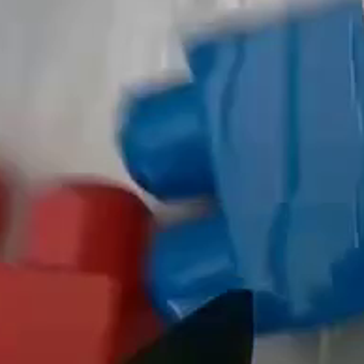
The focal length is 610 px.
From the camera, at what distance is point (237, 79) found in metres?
0.124

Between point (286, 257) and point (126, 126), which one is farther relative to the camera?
point (126, 126)

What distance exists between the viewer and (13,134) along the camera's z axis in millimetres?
177

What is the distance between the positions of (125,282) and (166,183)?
23mm

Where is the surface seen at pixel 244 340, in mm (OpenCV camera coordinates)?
(10, 25, 96)

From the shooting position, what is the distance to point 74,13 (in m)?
0.180

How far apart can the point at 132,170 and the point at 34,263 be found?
29 millimetres

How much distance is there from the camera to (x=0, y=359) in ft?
0.419

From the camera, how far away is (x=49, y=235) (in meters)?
0.136

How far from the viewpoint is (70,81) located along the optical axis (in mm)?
175

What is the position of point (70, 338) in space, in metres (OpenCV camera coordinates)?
(-0.022, 0.032, 0.126)

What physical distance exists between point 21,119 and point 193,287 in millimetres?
81

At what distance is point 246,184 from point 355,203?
21 millimetres

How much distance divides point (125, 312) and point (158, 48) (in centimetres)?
7.6

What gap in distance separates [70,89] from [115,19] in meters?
0.023

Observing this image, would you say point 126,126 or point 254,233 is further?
point 126,126

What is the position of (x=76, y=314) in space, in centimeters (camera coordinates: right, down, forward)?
(-2.1, 2.7, 12.7)

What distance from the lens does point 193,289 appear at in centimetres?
12.1

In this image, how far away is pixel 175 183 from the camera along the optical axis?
134 mm

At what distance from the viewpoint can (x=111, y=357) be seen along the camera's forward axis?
12.3 cm
